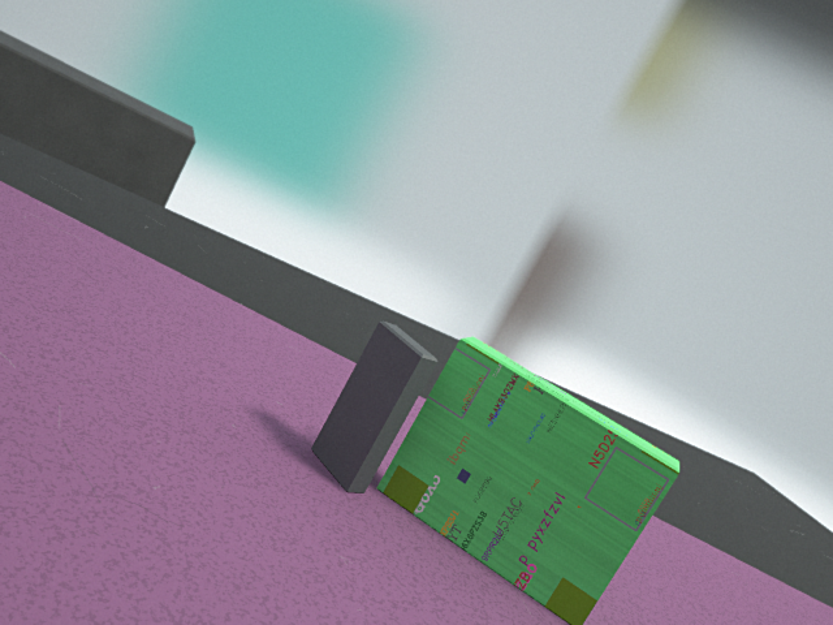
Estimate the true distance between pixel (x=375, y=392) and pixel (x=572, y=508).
Approximately 7 centimeters.
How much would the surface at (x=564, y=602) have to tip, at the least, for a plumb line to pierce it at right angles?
Approximately 90 degrees.
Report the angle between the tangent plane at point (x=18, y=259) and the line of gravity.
Approximately 90 degrees.
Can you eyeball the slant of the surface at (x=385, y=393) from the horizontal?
Approximately 90 degrees.
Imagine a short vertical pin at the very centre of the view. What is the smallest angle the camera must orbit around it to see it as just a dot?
Approximately 80 degrees.
